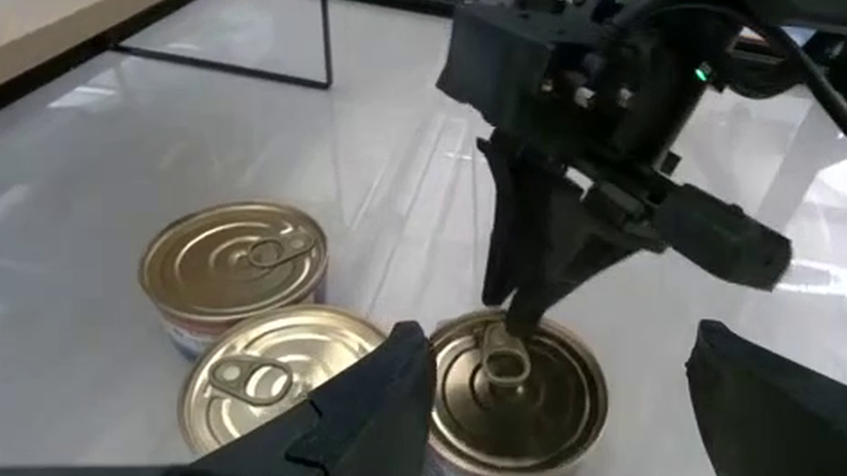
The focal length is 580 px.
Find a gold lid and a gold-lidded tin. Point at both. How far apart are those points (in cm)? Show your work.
Gold lid: pixel (519, 414), depth ≈ 24.1 cm
Gold-lidded tin: pixel (234, 264), depth ≈ 28.2 cm
Offset in the image plane ≈ 15.2 cm
Depth offset = 28.2 − 24.1 = 4.1 cm
Straight-line distance = √(offset in the image plane² + depth offset²) = √(15.2² + 4.1²) = 15.7 cm
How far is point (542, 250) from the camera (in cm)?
26.2
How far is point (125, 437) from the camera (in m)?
0.253
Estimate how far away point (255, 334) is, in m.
0.248
